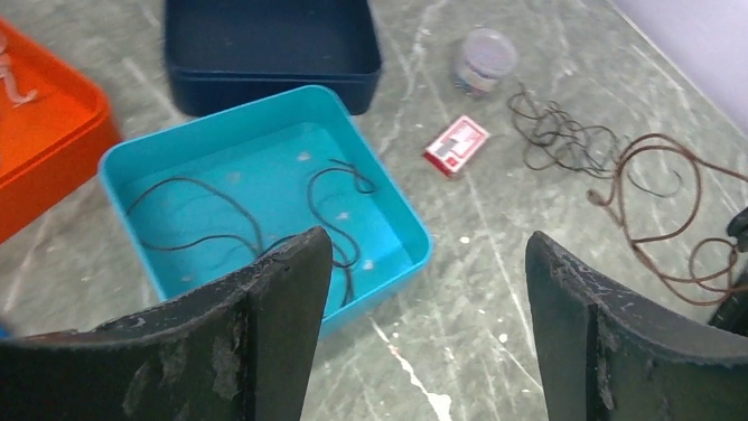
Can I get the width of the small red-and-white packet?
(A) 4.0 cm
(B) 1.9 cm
A
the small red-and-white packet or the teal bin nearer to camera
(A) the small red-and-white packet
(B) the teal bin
B
